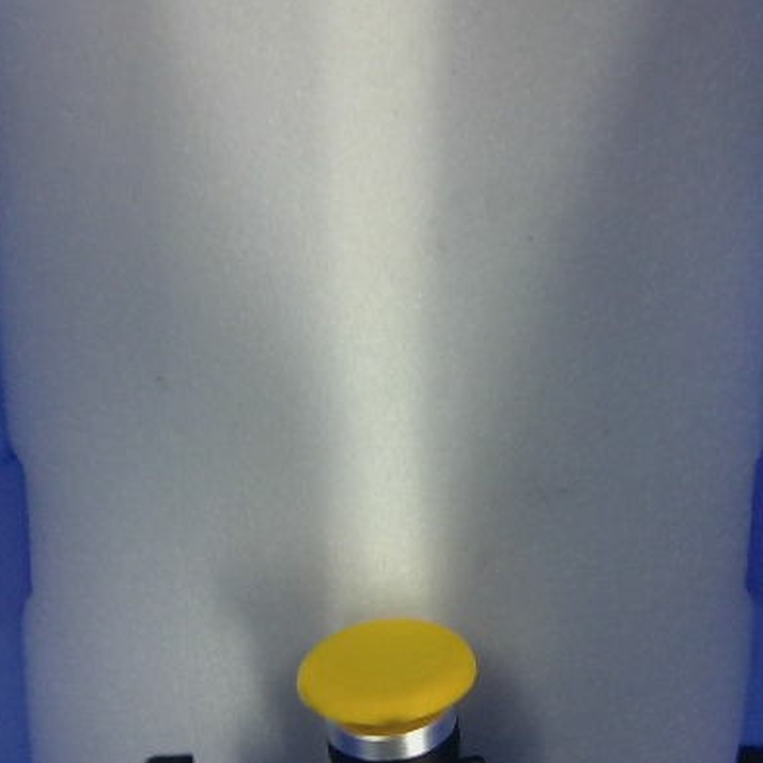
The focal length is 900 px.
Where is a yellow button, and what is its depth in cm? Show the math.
Position in the image: (383, 676)
Edge pixels: (298, 677), (474, 677)
Apparent span = 474 - 298 = 176 px
Physical span ~ 3.8 cm
Distance = focal length * physical span / apparent span = 900 * 3.8 / 176 = 19.4 cm
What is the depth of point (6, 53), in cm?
18.7
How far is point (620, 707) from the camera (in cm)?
22.3
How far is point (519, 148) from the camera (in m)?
0.196
